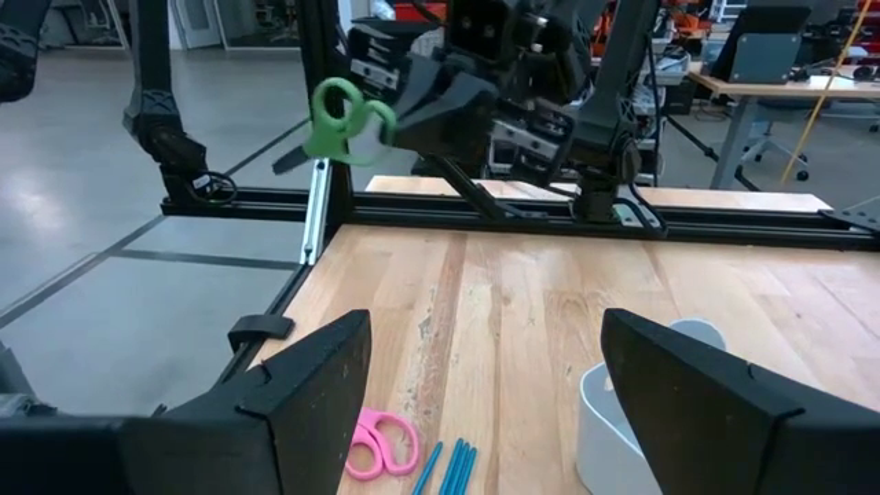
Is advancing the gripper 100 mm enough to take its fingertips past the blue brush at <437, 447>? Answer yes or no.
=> no
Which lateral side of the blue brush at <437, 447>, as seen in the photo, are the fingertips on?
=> right
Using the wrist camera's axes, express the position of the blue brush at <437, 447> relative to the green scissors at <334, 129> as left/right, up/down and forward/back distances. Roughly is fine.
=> 58 mm right, 219 mm down, 81 mm forward
